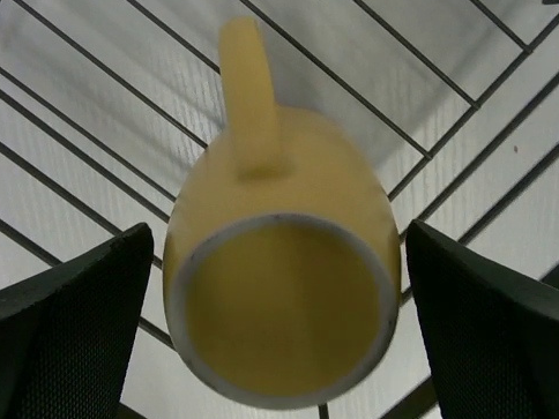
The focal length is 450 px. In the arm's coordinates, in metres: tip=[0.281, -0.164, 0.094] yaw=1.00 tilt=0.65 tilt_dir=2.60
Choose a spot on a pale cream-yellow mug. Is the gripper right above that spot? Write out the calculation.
Pale cream-yellow mug: at (282, 251)
Spot straight below the gripper: (275, 231)
Error right in the picture ≈ 0.003 m
Error up in the picture ≈ 0.010 m, ignoring height (the point only appears below the landing spot because of the viewpoint)
Picture right, in the arm's axes = (cos(yaw), sin(yaw)) = (cos(1.00), sin(1.00)) = (0.540, 0.841)
Picture up, in the arm's axes = (-sin(yaw), cos(yaw)) = (-0.841, 0.540)
Move = error right × picture right + error up × picture up = 0.003 × (0.540, 0.841) + 0.010 × (-0.841, 0.540) = (-0.007, 0.008) m
Target = tip + move = (0.281, -0.164) + (-0.007, 0.008) = (0.274, -0.156) m
Distance to move = √((-0.007)² + 0.008²) = 0.011 m
Lined up (within 0.02 m)? 0.011 < 0.02, so yes
